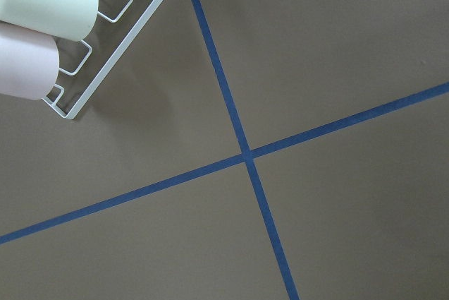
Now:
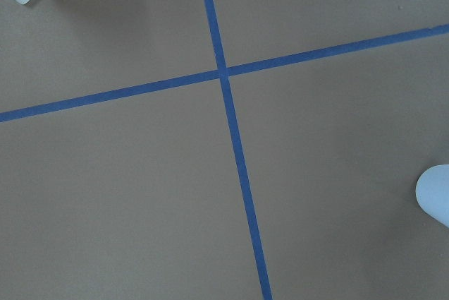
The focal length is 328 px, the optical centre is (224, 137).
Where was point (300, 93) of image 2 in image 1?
[328, 166]
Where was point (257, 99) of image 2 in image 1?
[285, 178]
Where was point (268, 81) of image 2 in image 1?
[293, 158]
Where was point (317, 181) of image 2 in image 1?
[362, 258]
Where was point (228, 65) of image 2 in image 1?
[251, 148]
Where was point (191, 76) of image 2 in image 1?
[218, 163]
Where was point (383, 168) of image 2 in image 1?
[437, 238]
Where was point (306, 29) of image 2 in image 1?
[324, 101]
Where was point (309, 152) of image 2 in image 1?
[348, 228]
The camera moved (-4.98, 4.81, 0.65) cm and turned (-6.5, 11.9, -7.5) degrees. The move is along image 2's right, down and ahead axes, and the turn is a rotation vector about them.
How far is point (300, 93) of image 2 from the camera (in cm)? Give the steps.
Match in image 1: (328, 166)
Lens distortion: small
Corrected for the turn = (328, 166) rotated by (6.5, -11.9, 7.5) degrees = (254, 137)
Shift in x = 254 - 300 = -46 px
Pixels from centre = 254 - 224 = 30 px
Depth = (focal length · move right - pixels from centre · move ahead) / shift = (328 · (-4.98) - 30 · 0.65) / (-46) = (-1633.44 - 19.5) / (-46) = -1652.94 / (-46) = 35.9 cm
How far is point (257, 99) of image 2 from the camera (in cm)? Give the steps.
Match in image 1: (285, 178)
Lens distortion: small
Corrected for the turn = (285, 178) rotated by (6.5, -11.9, 7.5) degrees = (213, 143)
Shift in x = 213 - 257 = -44 px
Pixels from centre = 213 - 224 = -11 px
Depth = (focal length · move right - pixels from centre · move ahead) / shift = (328 · (-4.98) - (-11) · 0.65) / (-44) = (-1633.44 - (-7.15)) / (-44) = -1626.29 / (-44) = 37.0 cm
